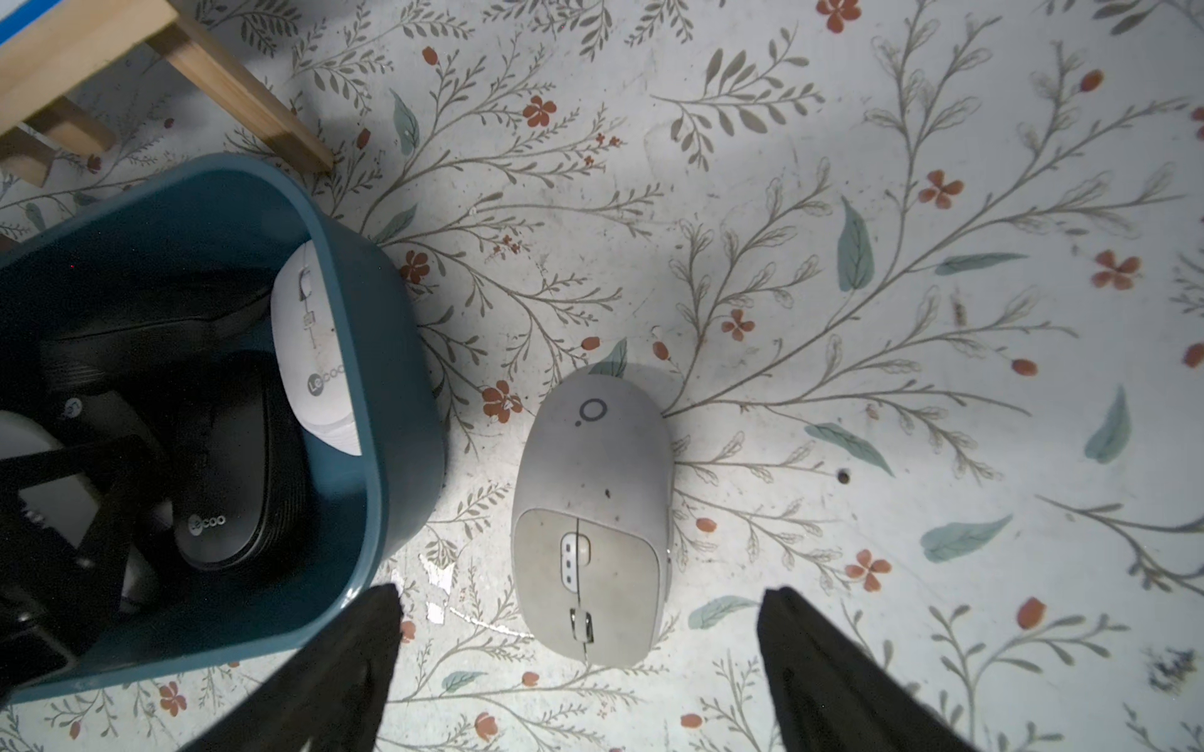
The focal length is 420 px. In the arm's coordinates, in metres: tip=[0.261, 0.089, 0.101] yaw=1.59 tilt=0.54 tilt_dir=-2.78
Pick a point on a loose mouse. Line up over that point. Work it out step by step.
Loose mouse: pixel (592, 514)
Where the gripper would land: (618, 531)
Offset right in the picture ≈ -0.010 m
Offset up in the picture ≈ 0.004 m
Picture right, in the arm's axes = (cos(yaw), sin(yaw)) = (cos(1.59), sin(1.59)) = (-0.019, 1.000)
Picture up, in the arm's axes = (-sin(yaw), cos(yaw)) = (-1.000, -0.019)
Move = offset right × picture right + offset up × picture up = -0.010 × (-0.019, 1.000) + 0.004 × (-1.000, -0.019) = (-0.004, -0.010) m
Target = tip + move = (0.261, 0.089) + (-0.004, -0.010) = (0.257, 0.079) m
Distance to move = √((-0.004)² + (-0.010)²) = 0.011 m
Already lined up (within 0.02 m)? 0.011 < 0.02, so yes
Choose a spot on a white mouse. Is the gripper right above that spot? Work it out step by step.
White mouse: pixel (313, 338)
Where the gripper would land: (618, 531)
Offset right in the picture ≈ -0.132 m
Offset up in the picture ≈ 0.066 m
Picture right, in the arm's axes = (cos(yaw), sin(yaw)) = (cos(1.59), sin(1.59)) = (-0.019, 1.000)
Picture up, in the arm's axes = (-sin(yaw), cos(yaw)) = (-1.000, -0.019)
Move = offset right × picture right + offset up × picture up = -0.132 × (-0.019, 1.000) + 0.066 × (-1.000, -0.019) = (-0.063, -0.133) m
Target = tip + move = (0.261, 0.089) + (-0.063, -0.133) = (0.198, -0.044) m
Distance to move = √((-0.063)² + (-0.133)²) = 0.147 m
Lined up (within 0.02 m)? 0.147 ≥ 0.02, so no
